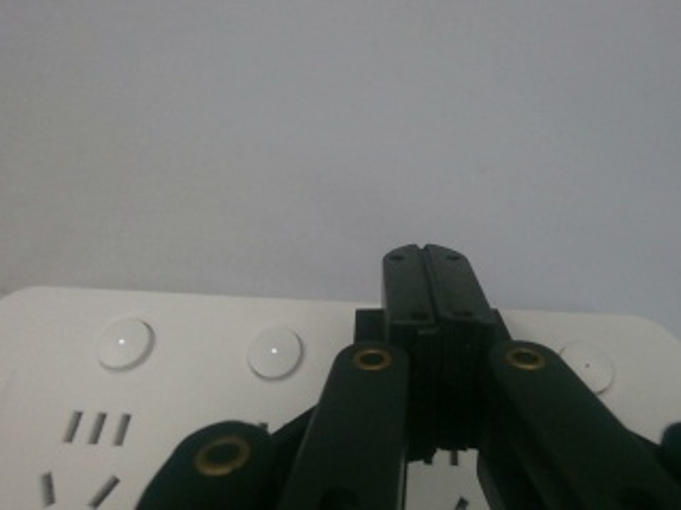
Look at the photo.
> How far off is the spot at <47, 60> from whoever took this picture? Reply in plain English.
The spot at <47, 60> sits 238 mm from the camera.
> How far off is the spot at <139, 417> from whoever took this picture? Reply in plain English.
The spot at <139, 417> sits 122 mm from the camera.
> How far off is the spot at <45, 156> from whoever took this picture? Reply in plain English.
The spot at <45, 156> sits 207 mm from the camera.
